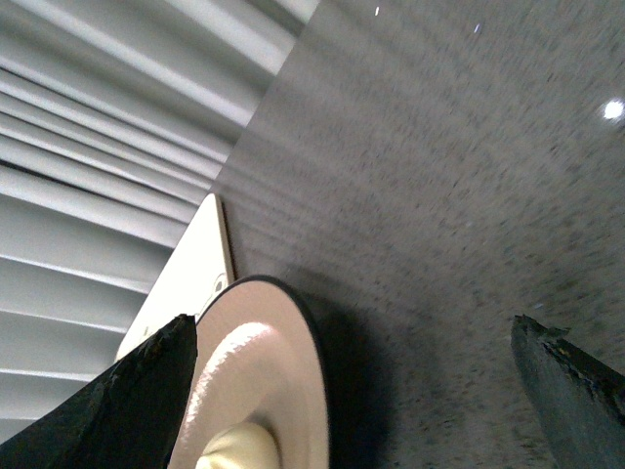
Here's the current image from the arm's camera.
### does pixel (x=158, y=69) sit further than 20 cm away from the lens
Yes.

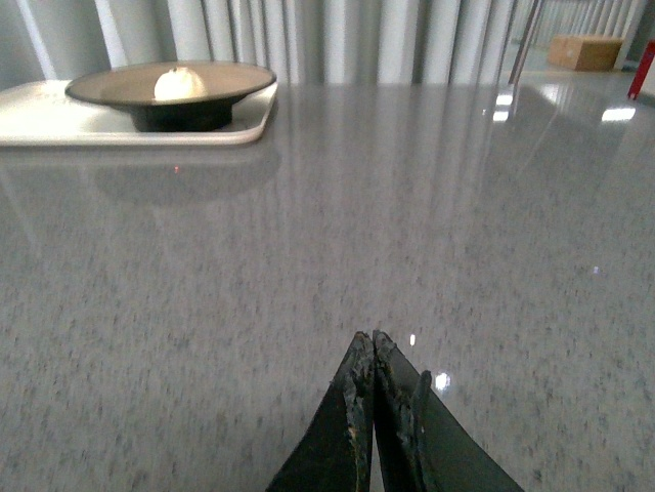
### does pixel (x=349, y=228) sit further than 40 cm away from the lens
No.

